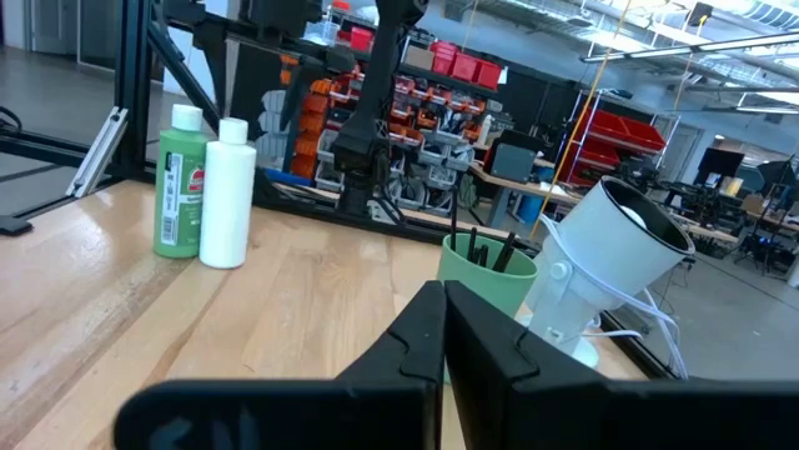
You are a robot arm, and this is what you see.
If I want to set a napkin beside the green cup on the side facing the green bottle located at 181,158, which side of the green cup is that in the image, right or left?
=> left
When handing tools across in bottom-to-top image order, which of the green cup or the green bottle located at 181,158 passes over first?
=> the green cup
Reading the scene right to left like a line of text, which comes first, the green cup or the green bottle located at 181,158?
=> the green cup
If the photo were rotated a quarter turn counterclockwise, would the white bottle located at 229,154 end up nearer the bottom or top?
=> bottom
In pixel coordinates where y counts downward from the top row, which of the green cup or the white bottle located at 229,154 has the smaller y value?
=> the white bottle
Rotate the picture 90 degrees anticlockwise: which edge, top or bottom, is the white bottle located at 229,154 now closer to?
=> bottom
